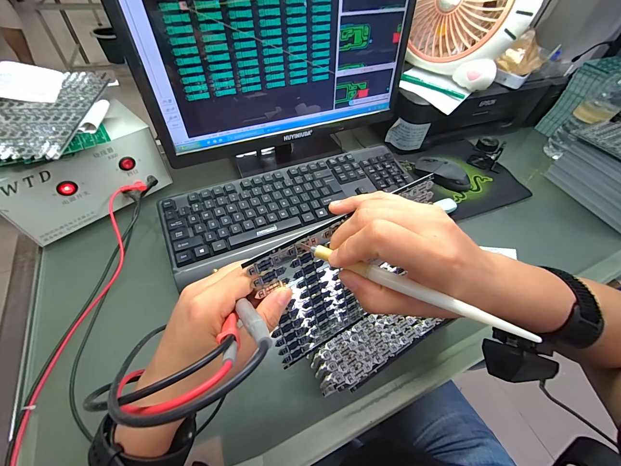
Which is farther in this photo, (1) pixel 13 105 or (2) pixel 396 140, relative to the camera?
(2) pixel 396 140

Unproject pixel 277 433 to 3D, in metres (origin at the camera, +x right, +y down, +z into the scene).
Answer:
(-0.037, 0.219, 0.296)

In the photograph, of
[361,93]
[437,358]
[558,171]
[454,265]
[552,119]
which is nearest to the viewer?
[454,265]

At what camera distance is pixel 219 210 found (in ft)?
1.376

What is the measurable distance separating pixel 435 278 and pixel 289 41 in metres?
0.403

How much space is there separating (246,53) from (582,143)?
61.9 centimetres

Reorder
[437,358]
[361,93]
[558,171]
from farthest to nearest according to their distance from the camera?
1. [558,171]
2. [361,93]
3. [437,358]

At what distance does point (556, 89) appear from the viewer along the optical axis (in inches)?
24.85

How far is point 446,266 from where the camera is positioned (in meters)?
0.150

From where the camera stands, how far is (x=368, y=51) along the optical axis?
458 mm

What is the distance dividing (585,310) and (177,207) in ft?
1.557

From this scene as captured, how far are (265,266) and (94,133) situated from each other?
0.317 m

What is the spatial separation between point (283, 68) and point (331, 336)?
0.389 meters

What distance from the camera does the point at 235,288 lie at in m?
0.188

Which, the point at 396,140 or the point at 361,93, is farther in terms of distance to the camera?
the point at 396,140

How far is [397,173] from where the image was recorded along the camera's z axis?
51.5 centimetres

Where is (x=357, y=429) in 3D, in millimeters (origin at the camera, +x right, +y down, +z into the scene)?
(51, 215, 297)

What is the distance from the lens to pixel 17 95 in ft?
1.184

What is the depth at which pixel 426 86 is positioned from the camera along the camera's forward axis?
1.755 feet

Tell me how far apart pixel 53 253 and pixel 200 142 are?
27.4cm

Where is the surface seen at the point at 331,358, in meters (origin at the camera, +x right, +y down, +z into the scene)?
(0.019, 0.117, 0.252)

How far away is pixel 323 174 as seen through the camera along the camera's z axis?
486 mm

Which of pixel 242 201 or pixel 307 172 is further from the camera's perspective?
pixel 307 172
